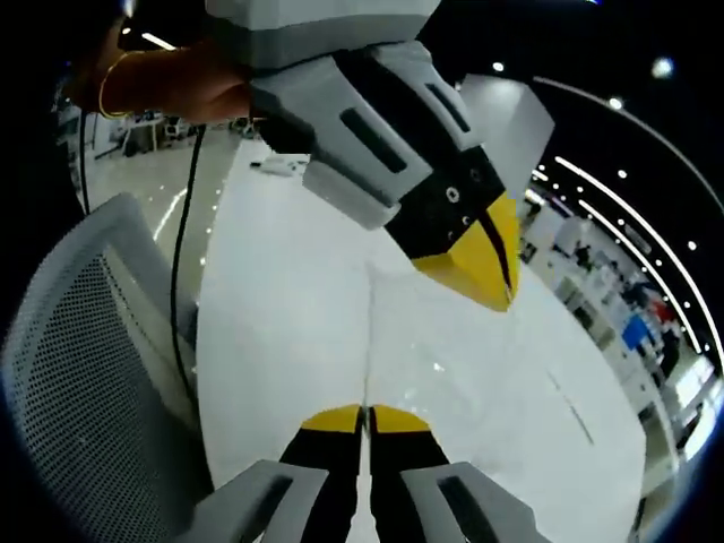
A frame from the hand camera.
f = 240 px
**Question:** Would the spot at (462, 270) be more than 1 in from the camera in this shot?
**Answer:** yep

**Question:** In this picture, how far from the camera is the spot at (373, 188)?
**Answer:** approx. 2.7 in

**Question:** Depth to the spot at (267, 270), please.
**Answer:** approx. 13.1 in

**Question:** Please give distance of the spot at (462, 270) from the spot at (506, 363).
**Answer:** approx. 14.9 in

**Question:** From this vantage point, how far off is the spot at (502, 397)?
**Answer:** approx. 11.5 in

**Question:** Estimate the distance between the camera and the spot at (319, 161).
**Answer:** approx. 2.5 in

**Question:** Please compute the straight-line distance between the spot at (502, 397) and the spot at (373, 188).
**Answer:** approx. 14.3 in

